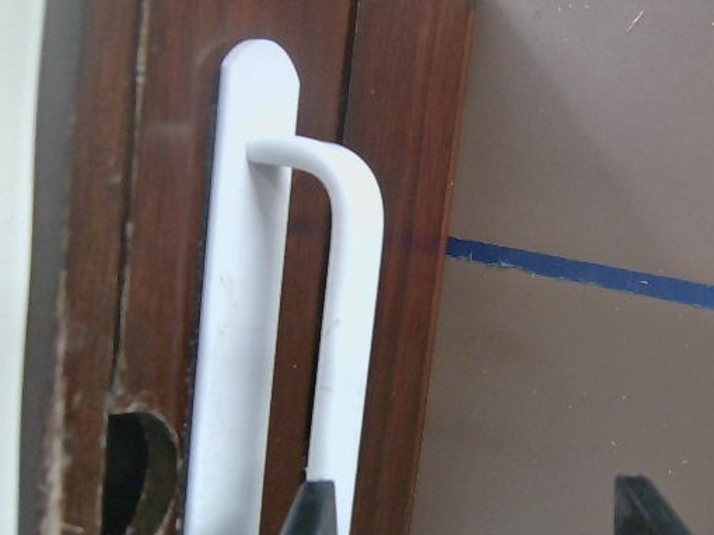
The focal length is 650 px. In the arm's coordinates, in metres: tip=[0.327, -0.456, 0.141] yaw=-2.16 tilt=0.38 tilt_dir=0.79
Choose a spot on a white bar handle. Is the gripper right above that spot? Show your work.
White bar handle: at (258, 146)
Where the gripper would land: (566, 391)
Gap right in the picture ≈ -0.042 m
Gap up in the picture ≈ 0.088 m
Picture right, in the arm's axes = (cos(yaw), sin(yaw)) = (cos(-2.16), sin(-2.16)) = (-0.556, -0.831)
Picture up, in the arm's axes = (-sin(yaw), cos(yaw)) = (0.831, -0.556)
Move = gap right × picture right + gap up × picture up = -0.042 × (-0.556, -0.831) + 0.088 × (0.831, -0.556) = (0.096, -0.014) m
Target = tip + move = (0.327, -0.456) + (0.096, -0.014) = (0.423, -0.470) m
Distance to move = √(0.096² + (-0.014)²) = 0.097 m
Lined up (within 0.02 m)? 0.097 ≥ 0.02, so no
